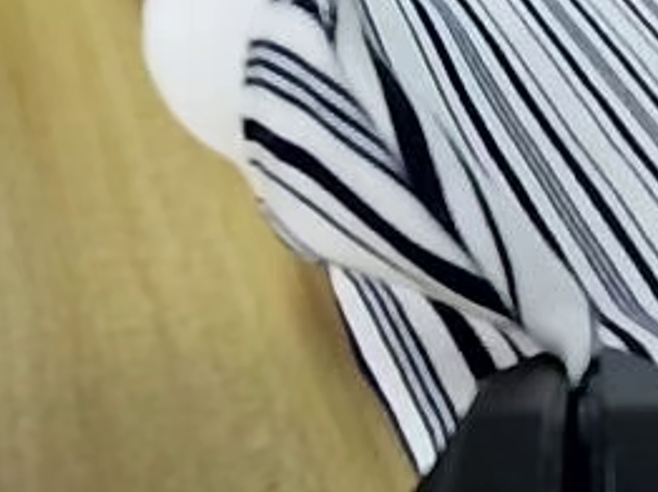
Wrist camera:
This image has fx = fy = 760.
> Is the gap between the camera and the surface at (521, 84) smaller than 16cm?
No.
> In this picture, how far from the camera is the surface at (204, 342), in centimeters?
16cm.
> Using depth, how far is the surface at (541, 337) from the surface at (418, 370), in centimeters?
4cm.
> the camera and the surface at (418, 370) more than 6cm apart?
Yes.
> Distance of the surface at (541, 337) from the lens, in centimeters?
11cm.
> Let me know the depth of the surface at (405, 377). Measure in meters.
0.14m.
